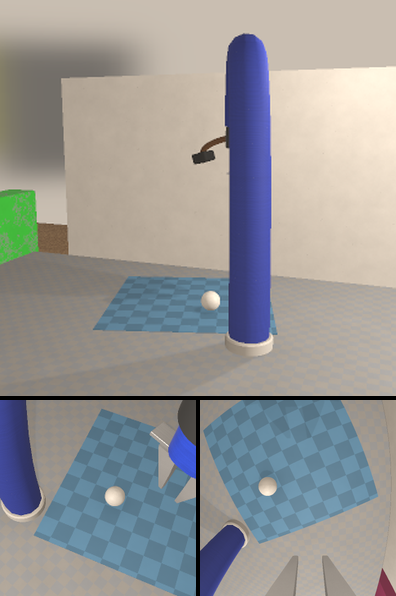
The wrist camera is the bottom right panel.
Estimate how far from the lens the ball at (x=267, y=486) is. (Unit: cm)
29.3 cm
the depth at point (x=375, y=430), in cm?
26.7 cm
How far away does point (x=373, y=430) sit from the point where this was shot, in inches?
10.6 in
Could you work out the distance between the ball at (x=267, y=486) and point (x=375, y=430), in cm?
28.3 cm
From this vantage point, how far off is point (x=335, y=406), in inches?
10.3 in
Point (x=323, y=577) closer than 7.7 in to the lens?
no
